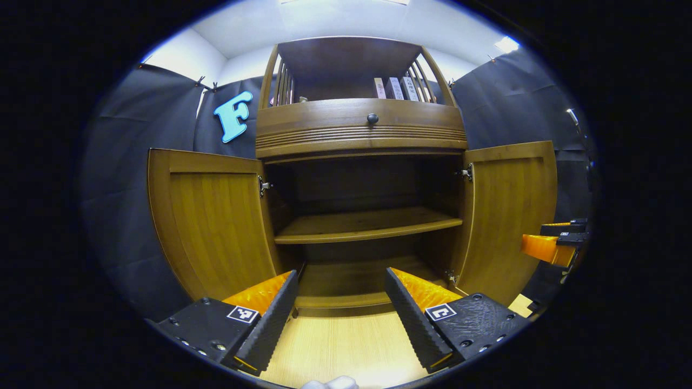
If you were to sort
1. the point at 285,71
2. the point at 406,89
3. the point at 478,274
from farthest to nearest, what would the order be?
the point at 406,89
the point at 285,71
the point at 478,274

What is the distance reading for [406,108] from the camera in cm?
35.6

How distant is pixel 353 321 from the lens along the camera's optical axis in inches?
17.17

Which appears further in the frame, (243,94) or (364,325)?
(243,94)

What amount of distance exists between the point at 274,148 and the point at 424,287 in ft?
1.253

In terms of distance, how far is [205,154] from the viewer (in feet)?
0.601

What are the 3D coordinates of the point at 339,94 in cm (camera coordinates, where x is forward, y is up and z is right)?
(67.6, 53.9, -2.2)

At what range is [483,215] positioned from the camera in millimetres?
324

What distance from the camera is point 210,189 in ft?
0.658

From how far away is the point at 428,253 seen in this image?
2.043 ft

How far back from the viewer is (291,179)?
658 millimetres

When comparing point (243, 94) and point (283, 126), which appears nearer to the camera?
point (283, 126)

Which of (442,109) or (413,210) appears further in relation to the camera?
(413,210)

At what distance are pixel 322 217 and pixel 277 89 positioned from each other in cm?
53.6

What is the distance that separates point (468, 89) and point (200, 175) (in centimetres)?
148.4

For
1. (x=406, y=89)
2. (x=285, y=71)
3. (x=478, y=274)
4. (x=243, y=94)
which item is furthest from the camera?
(x=243, y=94)

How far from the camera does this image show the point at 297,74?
580mm

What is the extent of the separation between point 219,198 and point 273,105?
0.379 metres

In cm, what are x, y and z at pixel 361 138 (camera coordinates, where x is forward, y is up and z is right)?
(35.8, 14.5, 3.8)

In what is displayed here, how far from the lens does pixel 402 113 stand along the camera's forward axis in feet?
1.169

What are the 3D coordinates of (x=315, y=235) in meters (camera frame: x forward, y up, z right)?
(0.410, -0.107, -0.070)

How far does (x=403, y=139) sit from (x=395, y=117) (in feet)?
0.217

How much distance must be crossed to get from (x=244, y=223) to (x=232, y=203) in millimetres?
54
